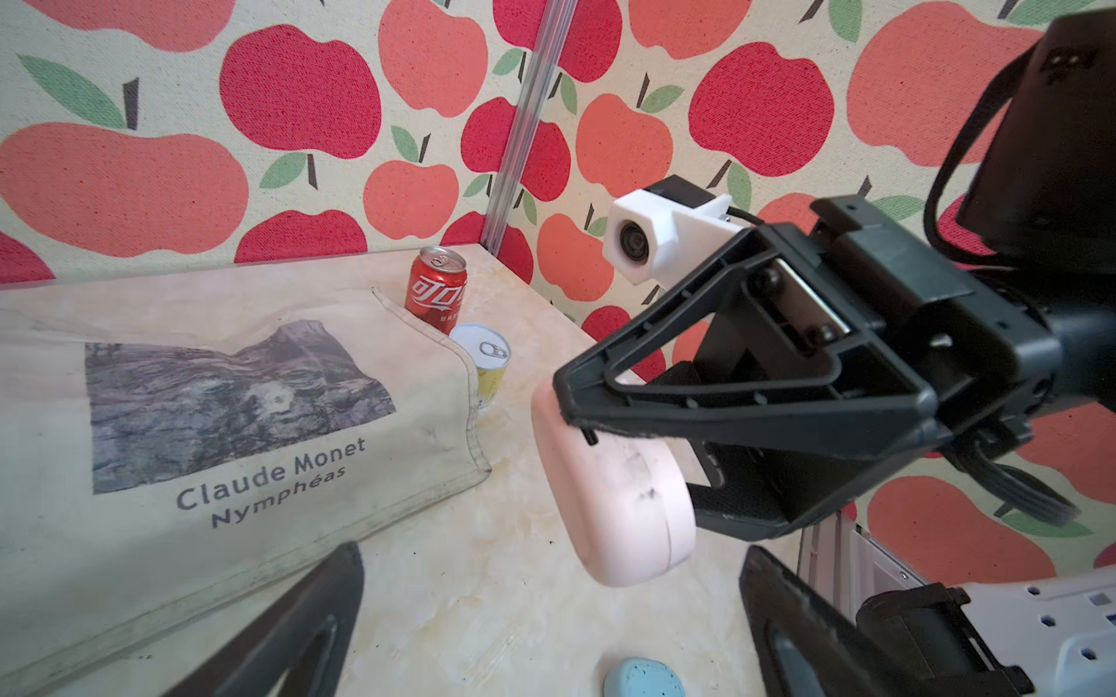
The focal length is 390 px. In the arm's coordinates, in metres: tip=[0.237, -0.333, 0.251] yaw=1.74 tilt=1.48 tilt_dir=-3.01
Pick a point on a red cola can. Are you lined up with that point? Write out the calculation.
Red cola can: at (436, 288)
Where the gripper would land, going straight down: below the picture
Offset right in the picture: about -0.084 m
Offset up in the picture: about 0.350 m
Picture right, in the arm's axes = (cos(yaw), sin(yaw)) = (cos(1.74), sin(1.74)) = (-0.168, 0.986)
Picture up, in the arm's axes = (-sin(yaw), cos(yaw)) = (-0.986, -0.168)
Move = offset right * picture right + offset up * picture up = -0.084 * (-0.168, 0.986) + 0.350 * (-0.986, -0.168) = (-0.331, -0.142) m
New position = tip + move = (0.237, -0.333) + (-0.331, -0.142) = (-0.094, -0.475) m
Distance to move = sqrt((-0.331)^2 + (-0.142)^2) = 0.360 m
Lined up (within 0.02 m)? 0.360 >= 0.02, so no
